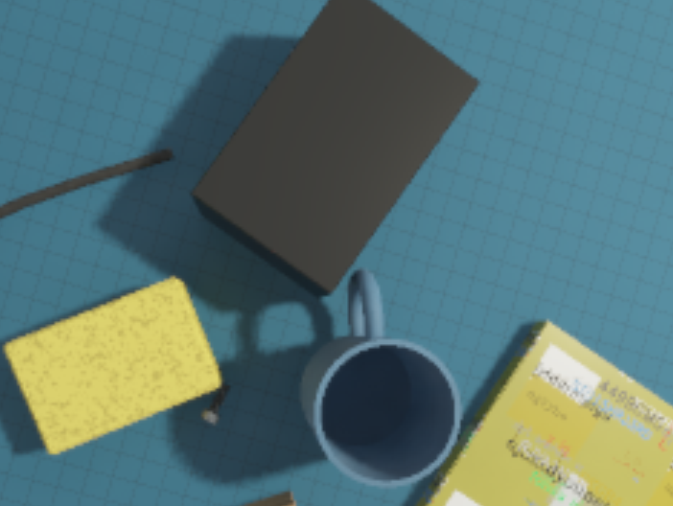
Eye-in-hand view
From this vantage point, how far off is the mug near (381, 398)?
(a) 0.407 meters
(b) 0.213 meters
(a) 0.407 meters
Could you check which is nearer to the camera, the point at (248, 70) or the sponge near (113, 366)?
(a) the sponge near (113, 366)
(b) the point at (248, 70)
(a) the sponge near (113, 366)
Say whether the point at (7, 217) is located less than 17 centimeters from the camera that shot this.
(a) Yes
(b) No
(b) No
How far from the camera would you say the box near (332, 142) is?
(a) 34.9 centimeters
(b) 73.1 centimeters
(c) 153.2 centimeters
(a) 34.9 centimeters
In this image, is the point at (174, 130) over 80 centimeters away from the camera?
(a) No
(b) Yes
(a) No
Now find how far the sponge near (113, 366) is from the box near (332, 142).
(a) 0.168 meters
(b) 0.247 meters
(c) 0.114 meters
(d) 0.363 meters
(a) 0.168 meters
